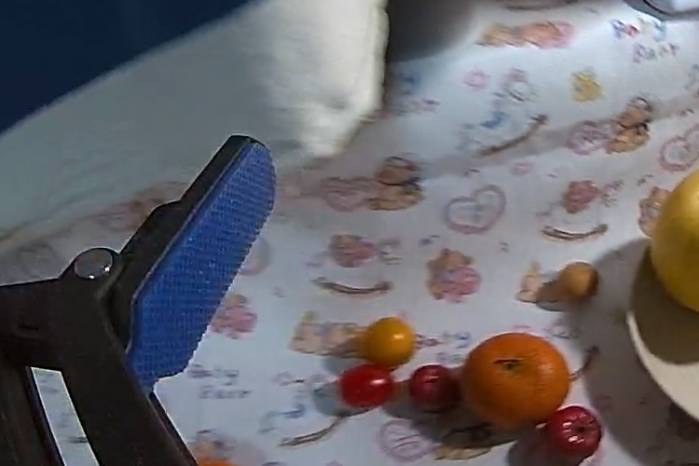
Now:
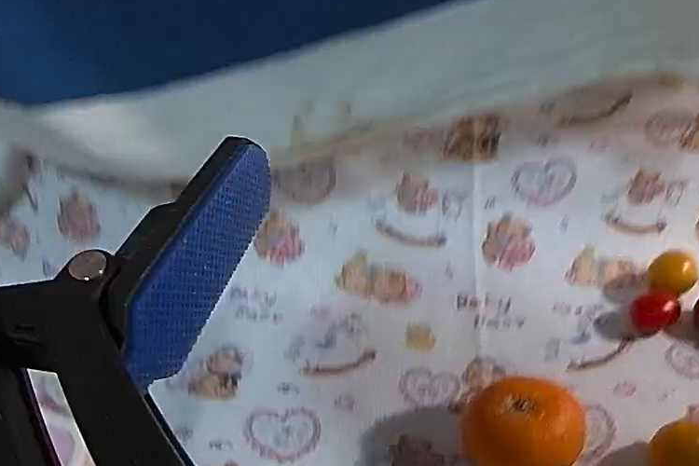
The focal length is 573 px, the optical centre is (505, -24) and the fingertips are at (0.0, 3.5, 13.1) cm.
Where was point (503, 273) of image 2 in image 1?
[231, 342]
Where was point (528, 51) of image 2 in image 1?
[97, 158]
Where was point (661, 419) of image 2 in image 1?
out of view
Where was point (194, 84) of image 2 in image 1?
out of view
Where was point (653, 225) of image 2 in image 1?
[375, 286]
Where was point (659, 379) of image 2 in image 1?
[367, 461]
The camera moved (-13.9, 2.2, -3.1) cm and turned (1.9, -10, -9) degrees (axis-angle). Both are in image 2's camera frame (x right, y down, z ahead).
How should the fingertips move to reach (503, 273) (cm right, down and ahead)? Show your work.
In image 1: (231, 342)
Lens distortion: too large to triangulate
Depth by eye ≈ 29.6 cm
Right of the camera ≈ -0.1 cm
Down from the camera ≈ 16.9 cm
From the fingertips = (right, down, depth) - fingertips = (-0.1, 16.9, 29.6) - (0.0, 3.5, 13.1) = (-0.1, 13.4, 16.5) cm
Is that point where the fingertips would close? no
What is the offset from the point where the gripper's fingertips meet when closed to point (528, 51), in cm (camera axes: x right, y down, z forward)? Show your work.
In image 1: (97, 158)
Lens distortion: too large to triangulate
Depth by eye ≈ 21.8 cm
Right of the camera = (x - centre x) · depth / focal length = (528 - 505) · 21.8 / 573 = 0.9 cm
Down from the camera = (y - centre y) · depth / focal length = (51 - (-24)) · 21.8 / 573 = 2.9 cm
From the fingertips = (right, down, depth) - fingertips = (0.9, 2.9, 21.8) - (0.0, 3.5, 13.1) = (0.9, -0.6, 8.7) cm
Is that point where the fingertips would close? no
